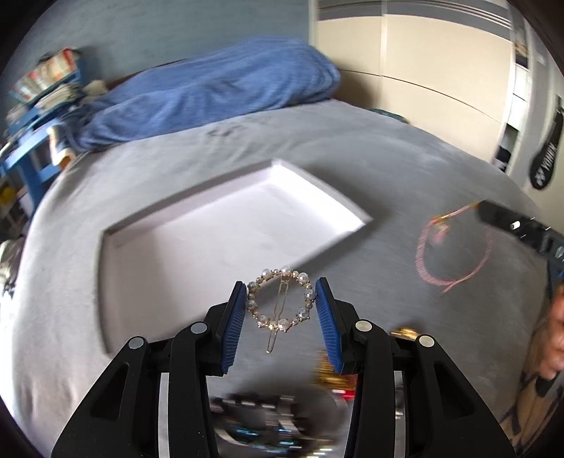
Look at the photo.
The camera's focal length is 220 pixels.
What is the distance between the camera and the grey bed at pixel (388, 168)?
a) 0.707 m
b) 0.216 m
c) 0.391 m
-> c
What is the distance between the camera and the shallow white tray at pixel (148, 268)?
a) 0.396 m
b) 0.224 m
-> b
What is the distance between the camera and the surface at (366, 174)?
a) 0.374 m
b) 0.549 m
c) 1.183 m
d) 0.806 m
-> a
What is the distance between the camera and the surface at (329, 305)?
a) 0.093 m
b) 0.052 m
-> a
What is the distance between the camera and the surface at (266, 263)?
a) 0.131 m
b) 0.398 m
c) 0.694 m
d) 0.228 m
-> d
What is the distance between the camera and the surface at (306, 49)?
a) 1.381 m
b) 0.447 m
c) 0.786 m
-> c
